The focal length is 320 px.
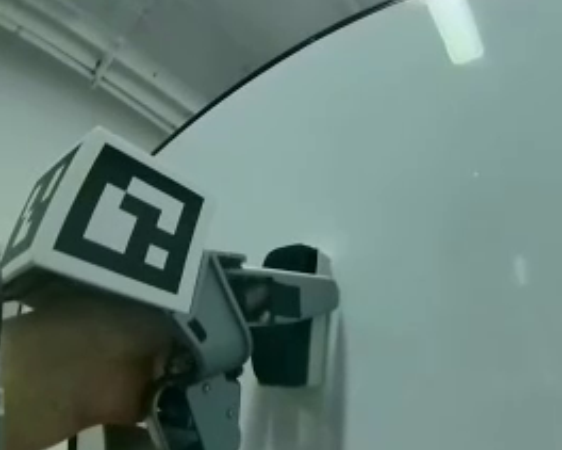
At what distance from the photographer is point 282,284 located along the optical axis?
0.645 feet

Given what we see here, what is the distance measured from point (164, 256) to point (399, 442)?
17.4 centimetres

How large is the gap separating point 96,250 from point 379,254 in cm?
18.7

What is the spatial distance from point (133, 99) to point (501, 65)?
218.2 cm

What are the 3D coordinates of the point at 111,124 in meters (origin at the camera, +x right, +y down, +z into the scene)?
(-1.110, -0.690, 2.201)

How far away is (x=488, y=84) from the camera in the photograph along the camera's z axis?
9.87 inches

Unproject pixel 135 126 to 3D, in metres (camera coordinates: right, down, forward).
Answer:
(-0.988, -0.688, 2.300)

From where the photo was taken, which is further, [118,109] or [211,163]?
[118,109]

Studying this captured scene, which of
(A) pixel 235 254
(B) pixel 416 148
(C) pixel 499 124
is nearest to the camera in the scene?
(A) pixel 235 254

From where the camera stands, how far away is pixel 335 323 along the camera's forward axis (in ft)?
0.788

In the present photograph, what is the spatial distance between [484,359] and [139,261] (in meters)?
0.189

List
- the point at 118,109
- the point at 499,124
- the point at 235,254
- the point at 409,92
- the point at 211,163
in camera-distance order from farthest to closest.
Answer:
1. the point at 118,109
2. the point at 211,163
3. the point at 409,92
4. the point at 499,124
5. the point at 235,254

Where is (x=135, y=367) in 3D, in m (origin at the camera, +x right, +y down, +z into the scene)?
(-0.082, 0.070, 0.162)

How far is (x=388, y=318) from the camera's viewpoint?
210mm

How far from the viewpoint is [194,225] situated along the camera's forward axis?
0.519ft

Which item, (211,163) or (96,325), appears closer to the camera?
(96,325)

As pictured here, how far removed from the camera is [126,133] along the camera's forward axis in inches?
89.00

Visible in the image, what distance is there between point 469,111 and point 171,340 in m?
0.277

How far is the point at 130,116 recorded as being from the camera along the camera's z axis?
2.289 meters

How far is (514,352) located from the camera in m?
0.142

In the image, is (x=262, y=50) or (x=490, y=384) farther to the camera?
(x=262, y=50)

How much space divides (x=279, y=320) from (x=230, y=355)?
0.160ft

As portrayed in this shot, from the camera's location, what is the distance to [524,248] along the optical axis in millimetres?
168
